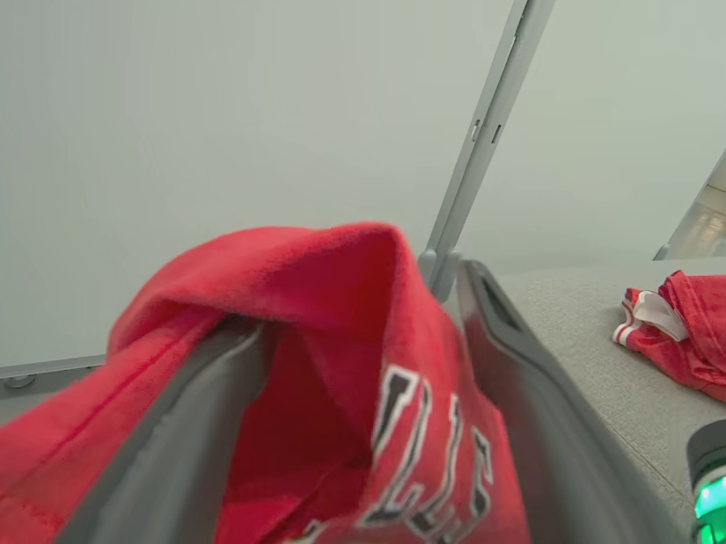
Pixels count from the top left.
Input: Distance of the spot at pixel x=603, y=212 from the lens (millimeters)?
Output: Approx. 1080 millimeters
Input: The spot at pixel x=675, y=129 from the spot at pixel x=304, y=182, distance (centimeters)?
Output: Approx. 98 centimeters
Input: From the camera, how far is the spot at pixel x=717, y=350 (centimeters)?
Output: Approx. 40 centimeters
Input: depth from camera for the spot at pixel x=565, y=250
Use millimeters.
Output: Approx. 1095 millimeters
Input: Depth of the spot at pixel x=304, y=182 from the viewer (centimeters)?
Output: Approx. 63 centimeters
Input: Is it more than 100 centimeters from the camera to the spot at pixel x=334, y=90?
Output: No
